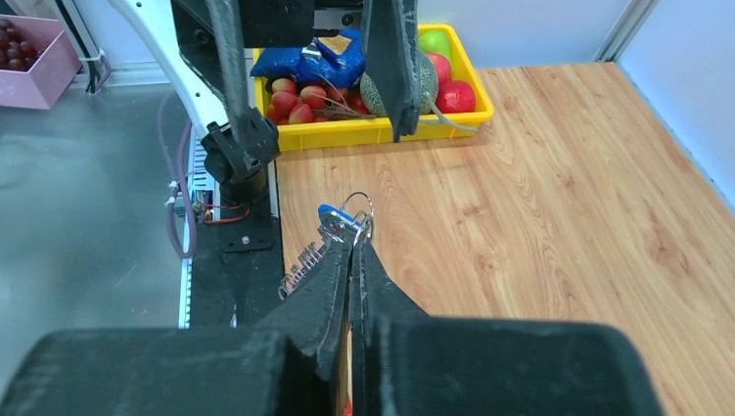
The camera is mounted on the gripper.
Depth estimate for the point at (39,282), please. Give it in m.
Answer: 0.505 meters
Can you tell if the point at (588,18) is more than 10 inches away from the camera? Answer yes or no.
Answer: yes
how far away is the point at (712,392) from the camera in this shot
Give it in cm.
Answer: 52.3 centimeters
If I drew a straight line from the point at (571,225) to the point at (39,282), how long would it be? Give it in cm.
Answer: 73.2 centimeters
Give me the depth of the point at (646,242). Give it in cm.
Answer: 63.7 centimeters
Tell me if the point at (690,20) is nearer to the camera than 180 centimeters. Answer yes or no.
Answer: yes
